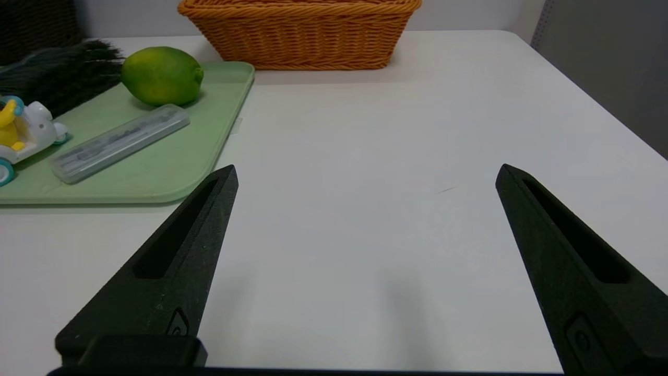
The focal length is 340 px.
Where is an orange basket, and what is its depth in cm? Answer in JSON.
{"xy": [300, 33], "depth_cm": 41.2}
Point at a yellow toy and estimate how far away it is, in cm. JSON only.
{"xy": [21, 133], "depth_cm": 29.3}
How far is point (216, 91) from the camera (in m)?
0.408
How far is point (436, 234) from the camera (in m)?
0.240
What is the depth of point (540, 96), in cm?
39.1
